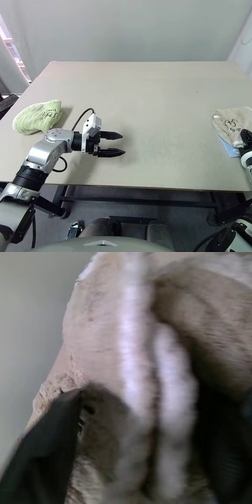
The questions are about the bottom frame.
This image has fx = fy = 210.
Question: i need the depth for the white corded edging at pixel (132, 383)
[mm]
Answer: 67

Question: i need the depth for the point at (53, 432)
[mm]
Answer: 64

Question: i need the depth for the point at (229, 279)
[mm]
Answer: 73

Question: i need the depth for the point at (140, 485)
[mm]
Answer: 71

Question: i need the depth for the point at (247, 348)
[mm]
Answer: 71

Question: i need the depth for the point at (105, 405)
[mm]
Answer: 82

